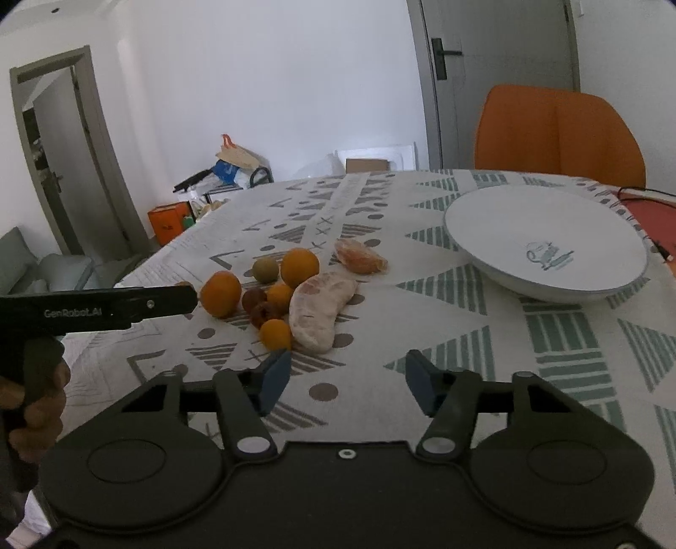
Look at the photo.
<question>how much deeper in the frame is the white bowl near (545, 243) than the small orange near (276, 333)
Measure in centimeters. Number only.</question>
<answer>5.2</answer>
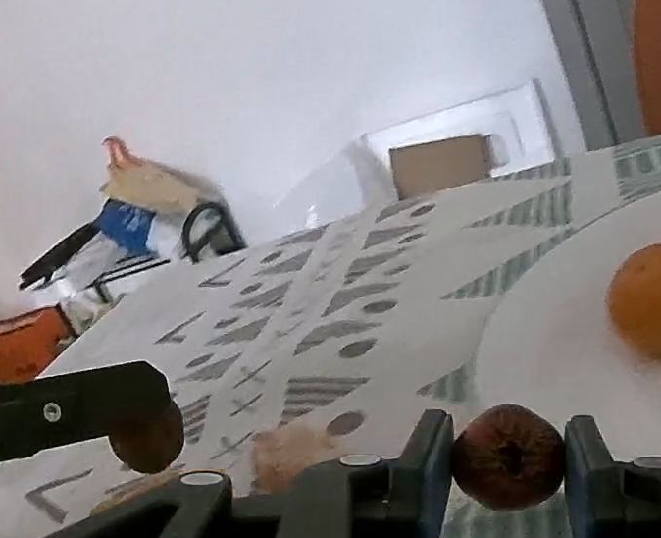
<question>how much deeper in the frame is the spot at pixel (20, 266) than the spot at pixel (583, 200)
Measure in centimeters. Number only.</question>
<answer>211.6</answer>
